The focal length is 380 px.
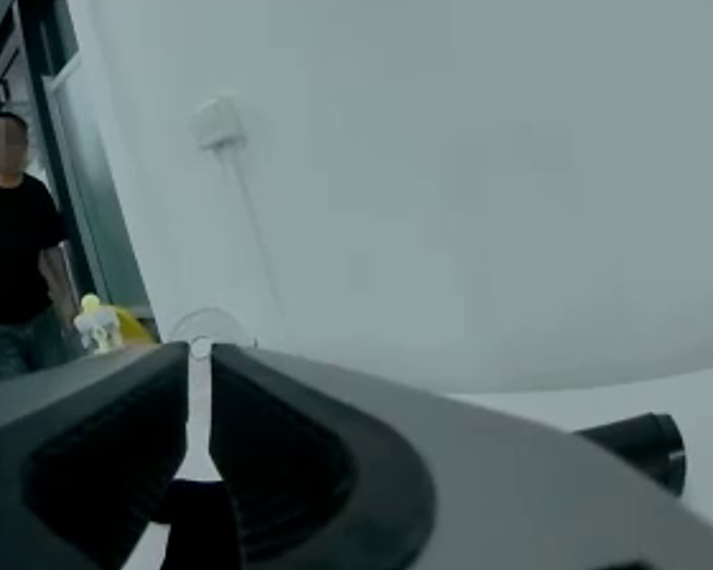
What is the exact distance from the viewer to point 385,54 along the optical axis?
50.9cm

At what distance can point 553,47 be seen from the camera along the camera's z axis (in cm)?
43.8

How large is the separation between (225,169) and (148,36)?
1.222 feet

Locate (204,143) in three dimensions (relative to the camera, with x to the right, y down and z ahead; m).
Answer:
(-0.284, -0.269, 0.673)

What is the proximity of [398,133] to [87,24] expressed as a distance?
871 millimetres

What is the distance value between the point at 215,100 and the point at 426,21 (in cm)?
40.5

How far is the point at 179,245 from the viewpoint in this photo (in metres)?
0.810

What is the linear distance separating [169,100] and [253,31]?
0.263 meters

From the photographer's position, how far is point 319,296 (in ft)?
2.322

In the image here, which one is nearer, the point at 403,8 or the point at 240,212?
the point at 403,8

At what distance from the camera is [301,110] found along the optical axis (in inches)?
23.15

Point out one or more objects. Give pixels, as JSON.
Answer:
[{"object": "person", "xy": [3, 248]}]

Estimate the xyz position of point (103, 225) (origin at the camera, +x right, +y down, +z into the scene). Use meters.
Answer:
(-1.126, -0.221, 1.482)

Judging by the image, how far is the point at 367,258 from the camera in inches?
25.34

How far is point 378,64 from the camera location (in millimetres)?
518

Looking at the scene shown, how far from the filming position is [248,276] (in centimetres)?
75.9

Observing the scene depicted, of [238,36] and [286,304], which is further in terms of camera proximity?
[286,304]

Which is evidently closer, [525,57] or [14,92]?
[525,57]
